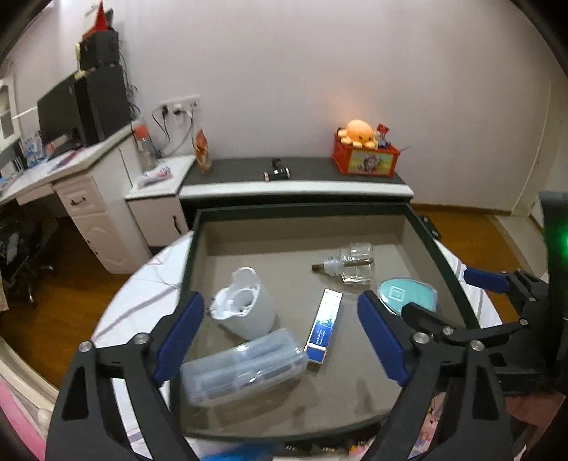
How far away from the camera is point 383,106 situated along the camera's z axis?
1.005 m

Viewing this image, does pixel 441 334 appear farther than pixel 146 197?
No

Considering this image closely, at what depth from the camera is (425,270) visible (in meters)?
0.228

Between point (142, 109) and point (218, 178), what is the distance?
64.6 centimetres

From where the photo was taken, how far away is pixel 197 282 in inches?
8.45

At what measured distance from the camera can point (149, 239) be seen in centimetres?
107.9

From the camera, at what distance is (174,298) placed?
0.733 feet

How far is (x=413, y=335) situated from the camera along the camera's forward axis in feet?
0.226

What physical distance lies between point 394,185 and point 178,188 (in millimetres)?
1074

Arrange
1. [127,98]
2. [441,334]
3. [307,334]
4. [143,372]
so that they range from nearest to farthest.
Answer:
[143,372] → [441,334] → [307,334] → [127,98]

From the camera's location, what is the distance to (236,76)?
0.873 meters

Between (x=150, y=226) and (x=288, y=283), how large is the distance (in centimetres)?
103.5

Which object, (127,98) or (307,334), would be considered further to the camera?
(127,98)

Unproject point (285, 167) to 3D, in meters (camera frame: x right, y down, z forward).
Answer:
(0.034, -0.317, 1.014)

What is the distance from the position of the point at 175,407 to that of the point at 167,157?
4.324 feet

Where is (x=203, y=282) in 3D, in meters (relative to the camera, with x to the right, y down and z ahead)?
(-0.084, 0.054, 0.231)

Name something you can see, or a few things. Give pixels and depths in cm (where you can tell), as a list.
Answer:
- low dark cabinet (295, 177): 102.2 cm
- clear plastic box (245, 365)
- orange toy box (366, 156): 100.1 cm
- white cup (245, 307): 17.8 cm
- long blue box (324, 325): 18.8 cm
- glass bottle (350, 263)

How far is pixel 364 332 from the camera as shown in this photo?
0.196 m
